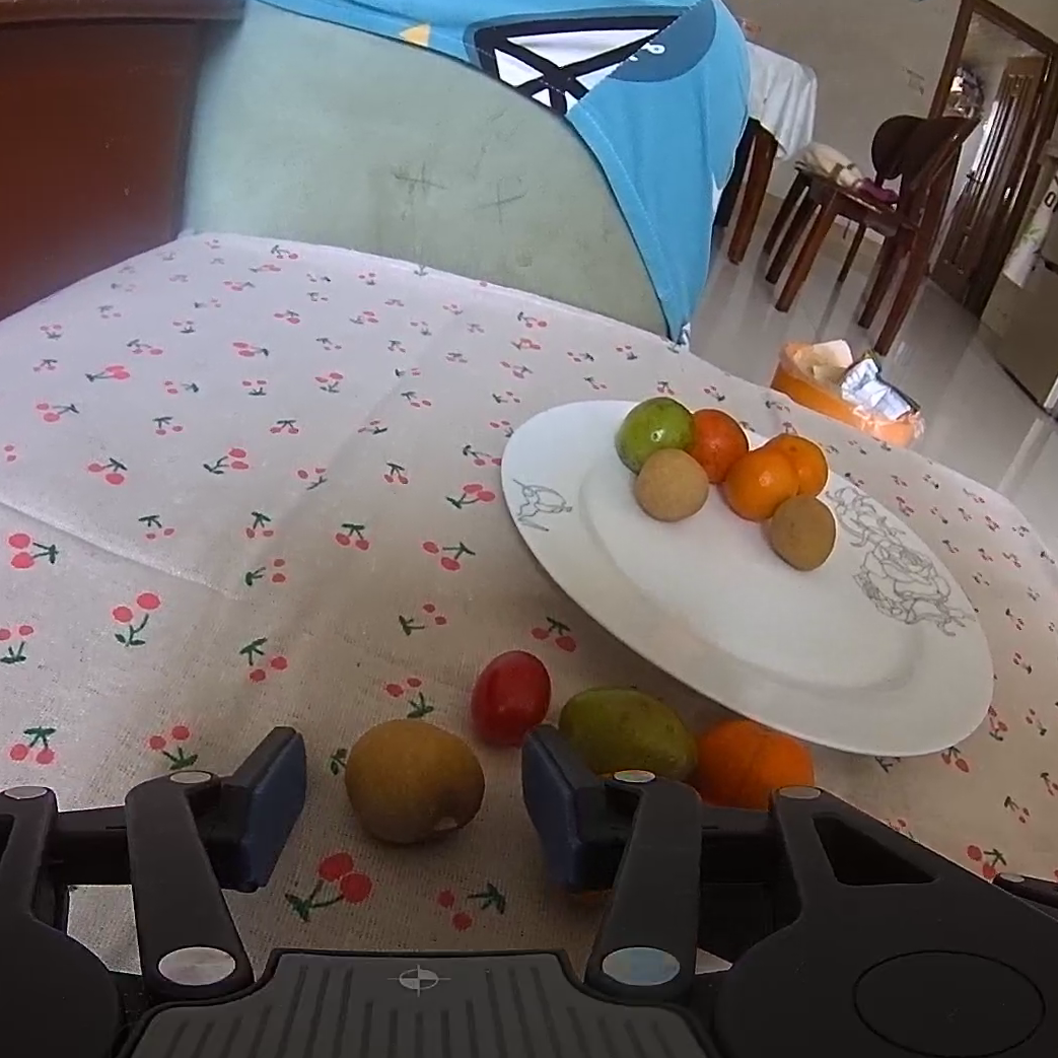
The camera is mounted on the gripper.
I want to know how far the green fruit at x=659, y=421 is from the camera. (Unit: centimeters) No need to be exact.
approximately 28 centimeters
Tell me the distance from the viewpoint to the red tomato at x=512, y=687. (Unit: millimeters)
approximately 185 millimeters
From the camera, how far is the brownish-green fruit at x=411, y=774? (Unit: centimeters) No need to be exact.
approximately 15 centimeters
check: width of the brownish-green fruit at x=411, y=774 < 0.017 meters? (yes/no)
no
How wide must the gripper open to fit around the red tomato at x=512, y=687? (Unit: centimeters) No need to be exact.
approximately 2 centimeters
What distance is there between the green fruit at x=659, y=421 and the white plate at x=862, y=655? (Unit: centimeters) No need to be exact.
approximately 12 centimeters
